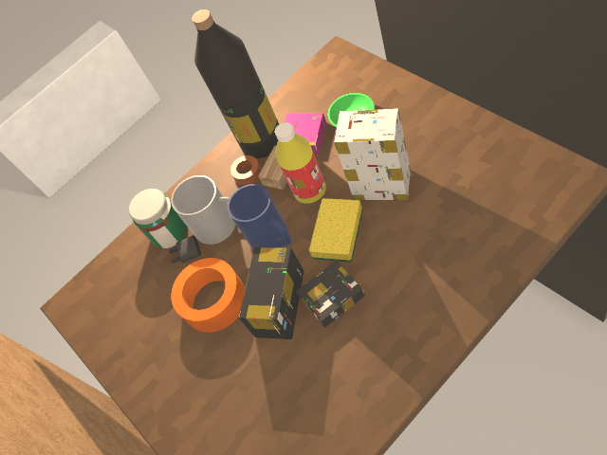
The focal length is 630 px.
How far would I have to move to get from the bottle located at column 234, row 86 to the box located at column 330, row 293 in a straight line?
381 millimeters
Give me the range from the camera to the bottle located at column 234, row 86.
1064 millimeters
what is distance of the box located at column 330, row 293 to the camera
1002 millimeters
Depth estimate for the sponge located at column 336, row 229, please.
1058 millimeters
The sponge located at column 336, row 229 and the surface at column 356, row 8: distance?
1846 millimeters
